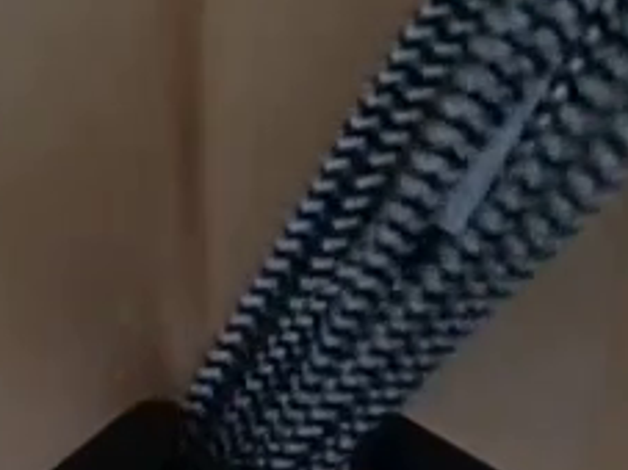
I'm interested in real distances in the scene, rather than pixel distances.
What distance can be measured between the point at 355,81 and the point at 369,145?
0.036 feet

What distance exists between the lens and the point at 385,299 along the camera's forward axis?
9.8 cm

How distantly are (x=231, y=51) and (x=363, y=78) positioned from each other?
0.015 metres

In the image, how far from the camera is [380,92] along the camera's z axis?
0.095 meters

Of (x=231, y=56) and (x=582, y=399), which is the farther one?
(x=582, y=399)

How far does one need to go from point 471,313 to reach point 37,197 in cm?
5.1

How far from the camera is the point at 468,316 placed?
101mm

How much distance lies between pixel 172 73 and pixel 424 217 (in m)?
0.032

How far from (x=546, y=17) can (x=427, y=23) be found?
0.036 ft

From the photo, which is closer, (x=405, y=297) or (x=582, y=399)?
(x=405, y=297)

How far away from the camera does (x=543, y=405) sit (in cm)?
12.3

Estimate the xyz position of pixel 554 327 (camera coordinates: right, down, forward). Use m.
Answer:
(0.030, 0.012, 0.119)

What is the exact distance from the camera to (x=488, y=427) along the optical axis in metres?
0.122

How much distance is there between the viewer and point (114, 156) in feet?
0.335

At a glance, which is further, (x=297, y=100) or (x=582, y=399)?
(x=582, y=399)

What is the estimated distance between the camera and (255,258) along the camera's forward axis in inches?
4.28

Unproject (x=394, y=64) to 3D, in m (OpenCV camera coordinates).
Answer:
(0.008, -0.017, 0.094)

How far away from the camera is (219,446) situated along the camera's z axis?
0.341 feet

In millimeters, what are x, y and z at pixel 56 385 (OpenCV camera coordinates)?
(-33, 19, 110)

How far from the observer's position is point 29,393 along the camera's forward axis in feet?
0.362
